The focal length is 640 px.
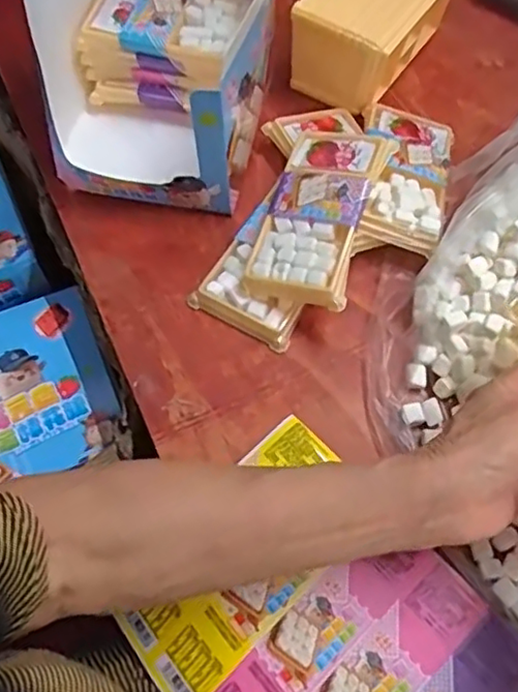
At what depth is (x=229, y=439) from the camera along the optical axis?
1.430ft

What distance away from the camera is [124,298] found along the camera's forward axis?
481 mm

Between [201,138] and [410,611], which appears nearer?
[410,611]

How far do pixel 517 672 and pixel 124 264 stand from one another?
37.2 centimetres

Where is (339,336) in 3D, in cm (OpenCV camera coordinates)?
(5.8, -0.7, 45.7)

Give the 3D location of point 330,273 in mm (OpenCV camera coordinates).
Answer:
(47, -48, 421)

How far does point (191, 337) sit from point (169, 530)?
0.181 m

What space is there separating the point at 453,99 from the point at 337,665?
1.502 feet

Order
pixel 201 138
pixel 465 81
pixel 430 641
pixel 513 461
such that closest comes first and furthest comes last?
pixel 513 461 → pixel 430 641 → pixel 201 138 → pixel 465 81

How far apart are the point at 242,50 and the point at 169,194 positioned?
0.408 ft

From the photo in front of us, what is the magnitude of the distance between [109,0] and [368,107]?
0.225 meters

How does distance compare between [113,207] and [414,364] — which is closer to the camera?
[414,364]

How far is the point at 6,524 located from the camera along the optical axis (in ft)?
0.963

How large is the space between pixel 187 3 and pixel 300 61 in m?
0.100

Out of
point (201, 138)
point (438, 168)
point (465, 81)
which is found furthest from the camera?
point (465, 81)

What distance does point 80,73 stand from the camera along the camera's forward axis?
0.529 m

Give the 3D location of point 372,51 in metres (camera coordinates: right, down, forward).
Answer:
(0.086, -0.224, 0.475)

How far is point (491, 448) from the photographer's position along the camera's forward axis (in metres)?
0.301

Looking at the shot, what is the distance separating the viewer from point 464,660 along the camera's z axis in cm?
35.9

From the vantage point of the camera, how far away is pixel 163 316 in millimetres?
477

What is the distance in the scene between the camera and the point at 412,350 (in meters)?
0.439

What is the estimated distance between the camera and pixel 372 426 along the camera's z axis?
16.89 inches

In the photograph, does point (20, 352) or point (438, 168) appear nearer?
point (438, 168)
